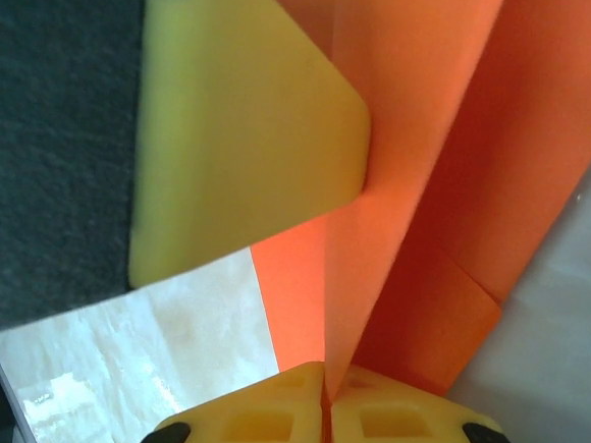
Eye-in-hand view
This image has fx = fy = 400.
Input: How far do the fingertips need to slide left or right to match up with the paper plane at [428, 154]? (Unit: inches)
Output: right by 0.6
